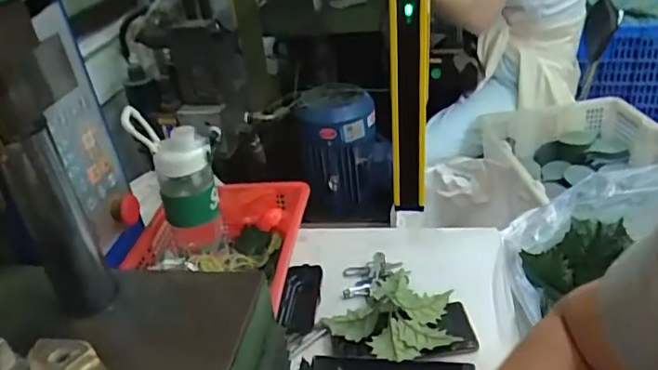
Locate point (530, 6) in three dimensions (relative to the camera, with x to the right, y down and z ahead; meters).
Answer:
(0.418, -0.370, 1.134)

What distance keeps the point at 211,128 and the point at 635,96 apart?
4.365ft

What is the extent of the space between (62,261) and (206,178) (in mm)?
284

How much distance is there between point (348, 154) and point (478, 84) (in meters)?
0.368

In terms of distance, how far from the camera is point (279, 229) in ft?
2.644

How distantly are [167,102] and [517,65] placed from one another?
0.846m

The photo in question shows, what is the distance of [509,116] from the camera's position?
1.305 m

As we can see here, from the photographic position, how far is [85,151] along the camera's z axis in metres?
0.674

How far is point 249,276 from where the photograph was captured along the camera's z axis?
52.9 centimetres

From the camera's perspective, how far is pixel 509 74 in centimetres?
135.8

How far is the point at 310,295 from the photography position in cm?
75.2

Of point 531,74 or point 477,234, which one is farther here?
point 531,74

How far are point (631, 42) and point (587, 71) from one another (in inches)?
10.03

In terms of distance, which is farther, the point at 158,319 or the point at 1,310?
the point at 1,310

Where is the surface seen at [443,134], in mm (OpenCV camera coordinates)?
(276, -122, 1311)

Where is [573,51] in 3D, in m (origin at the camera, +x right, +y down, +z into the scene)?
(0.572, -0.312, 1.275)

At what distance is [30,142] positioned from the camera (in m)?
0.435

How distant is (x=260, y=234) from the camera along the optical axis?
2.560 feet

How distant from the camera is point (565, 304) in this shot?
39.4cm

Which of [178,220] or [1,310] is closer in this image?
[1,310]

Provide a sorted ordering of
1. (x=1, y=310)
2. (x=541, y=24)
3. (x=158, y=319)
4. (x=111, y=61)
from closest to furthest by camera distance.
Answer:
(x=158, y=319)
(x=1, y=310)
(x=541, y=24)
(x=111, y=61)

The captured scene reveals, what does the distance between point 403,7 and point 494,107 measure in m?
1.063

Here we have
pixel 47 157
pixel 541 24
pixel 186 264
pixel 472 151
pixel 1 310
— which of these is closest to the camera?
pixel 47 157
